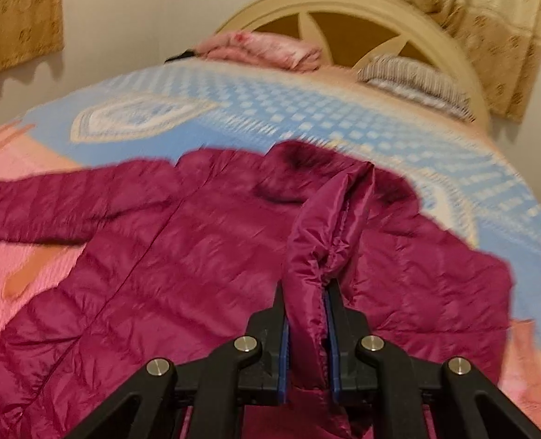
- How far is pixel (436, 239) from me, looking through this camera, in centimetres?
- 34.4 centimetres or so.
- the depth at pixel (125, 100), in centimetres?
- That's 67.5 centimetres.
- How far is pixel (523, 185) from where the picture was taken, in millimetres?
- Its depth is about 640 millimetres.
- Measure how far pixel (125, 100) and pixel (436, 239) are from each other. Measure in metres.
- My estimate is 0.800 metres.
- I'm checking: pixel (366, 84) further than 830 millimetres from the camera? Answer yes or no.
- yes
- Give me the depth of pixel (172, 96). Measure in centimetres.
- Looks like 71.8 centimetres.
